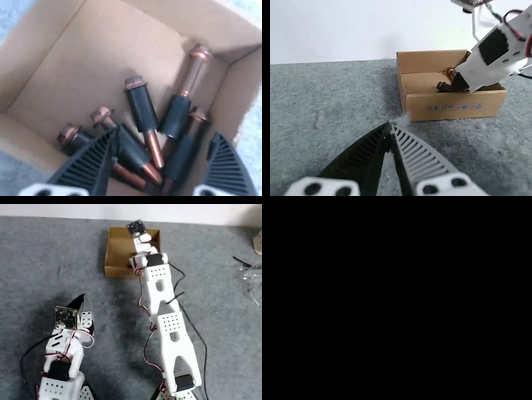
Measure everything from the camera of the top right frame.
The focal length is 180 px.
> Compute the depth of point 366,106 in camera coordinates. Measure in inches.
about 12.7 in
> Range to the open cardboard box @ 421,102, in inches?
about 10.5 in
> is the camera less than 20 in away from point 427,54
yes
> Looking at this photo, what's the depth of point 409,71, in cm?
about 40.4 cm
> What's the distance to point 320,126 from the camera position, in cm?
about 28.2 cm
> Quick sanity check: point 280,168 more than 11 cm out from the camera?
yes
